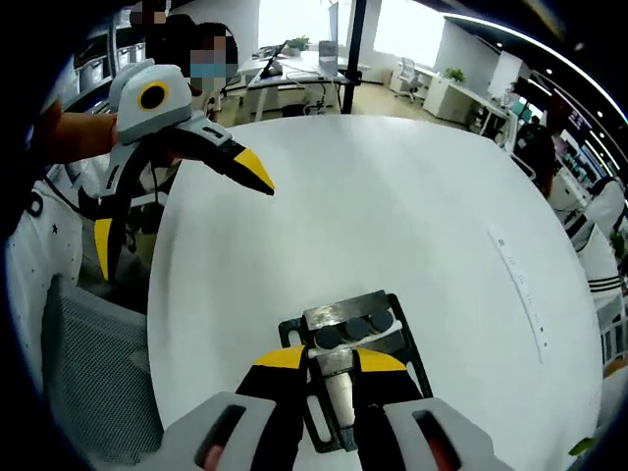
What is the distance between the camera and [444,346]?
0.202m

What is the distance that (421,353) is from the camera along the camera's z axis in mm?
198

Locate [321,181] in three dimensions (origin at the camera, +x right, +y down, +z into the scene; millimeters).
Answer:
(-7, -112, 329)

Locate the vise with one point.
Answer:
[401,356]

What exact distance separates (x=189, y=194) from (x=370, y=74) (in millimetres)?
4510

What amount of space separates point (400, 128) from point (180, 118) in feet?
1.770

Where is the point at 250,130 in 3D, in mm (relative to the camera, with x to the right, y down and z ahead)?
(-180, -285, 420)

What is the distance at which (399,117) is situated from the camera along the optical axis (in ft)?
7.539

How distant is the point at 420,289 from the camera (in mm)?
240

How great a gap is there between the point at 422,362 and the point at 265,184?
0.242 m

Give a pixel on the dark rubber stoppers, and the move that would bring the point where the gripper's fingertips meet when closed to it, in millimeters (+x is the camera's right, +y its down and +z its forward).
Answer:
(358,328), offset (22, 0, 27)

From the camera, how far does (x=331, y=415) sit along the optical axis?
149mm

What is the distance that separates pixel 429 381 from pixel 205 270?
0.301 m

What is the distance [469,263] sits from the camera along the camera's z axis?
0.876ft

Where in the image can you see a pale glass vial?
[340, 392]

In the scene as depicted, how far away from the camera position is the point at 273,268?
24.2 cm

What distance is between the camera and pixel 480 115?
7.780 ft

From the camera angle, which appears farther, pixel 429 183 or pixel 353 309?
pixel 429 183

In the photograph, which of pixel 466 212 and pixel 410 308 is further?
pixel 466 212
